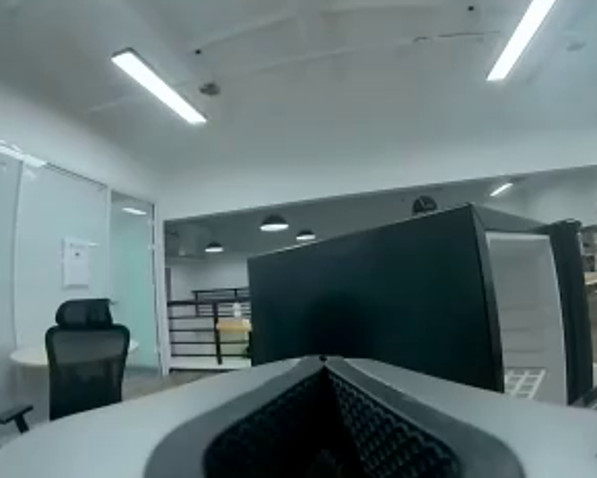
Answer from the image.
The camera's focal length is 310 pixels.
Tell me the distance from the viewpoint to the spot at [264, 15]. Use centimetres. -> Somewhere near 268.8 cm.
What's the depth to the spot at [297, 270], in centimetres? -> Its depth is about 38.1 cm.
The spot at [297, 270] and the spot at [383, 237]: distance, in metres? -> About 0.135 m.
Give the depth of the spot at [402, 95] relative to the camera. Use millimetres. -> 3569 mm.
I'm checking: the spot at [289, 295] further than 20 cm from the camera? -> Yes.
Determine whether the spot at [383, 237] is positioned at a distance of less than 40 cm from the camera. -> Yes.
